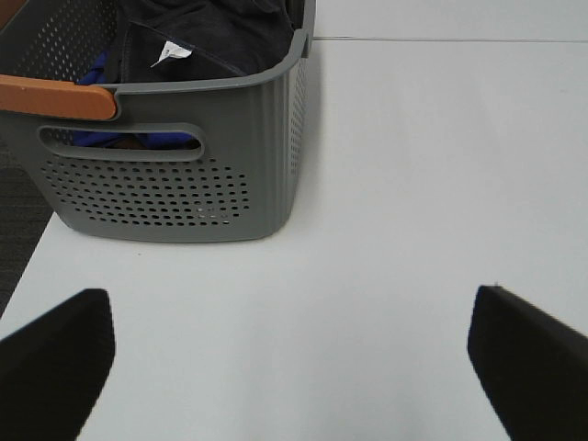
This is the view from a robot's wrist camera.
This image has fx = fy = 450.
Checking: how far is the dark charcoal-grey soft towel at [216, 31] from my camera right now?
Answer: 524 millimeters
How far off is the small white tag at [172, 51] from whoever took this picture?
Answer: 440 millimeters
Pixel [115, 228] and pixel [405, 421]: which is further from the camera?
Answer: Pixel [115, 228]
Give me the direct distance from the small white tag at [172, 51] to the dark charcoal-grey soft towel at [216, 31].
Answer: 102 millimeters
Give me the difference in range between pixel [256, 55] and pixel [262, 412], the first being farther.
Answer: 183 millimeters
